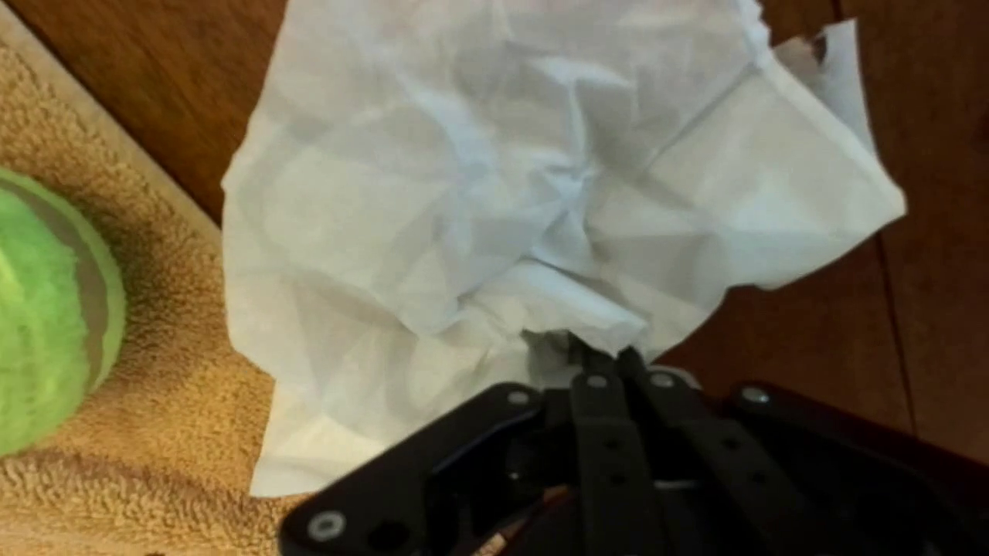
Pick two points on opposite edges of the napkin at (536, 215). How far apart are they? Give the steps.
Actual span ≈ 15.7 cm
Endpoints: (223, 257), (884, 169)
Span in pixels = √((884 − 223)² + (257 − 169)²) = 667 px
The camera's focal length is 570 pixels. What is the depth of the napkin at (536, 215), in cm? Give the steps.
Distance from the camera = focal length × actual span / span in pixels = 570 × 15.7 / 667 = 13.4 cm
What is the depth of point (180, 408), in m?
0.164
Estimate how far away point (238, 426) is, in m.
0.168
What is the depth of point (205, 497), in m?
0.175
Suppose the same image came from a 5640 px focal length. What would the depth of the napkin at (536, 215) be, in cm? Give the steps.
Distance from the camera = focal length × actual span / span in pixels = 5640 × 15.7 / 667 = 132.8 cm
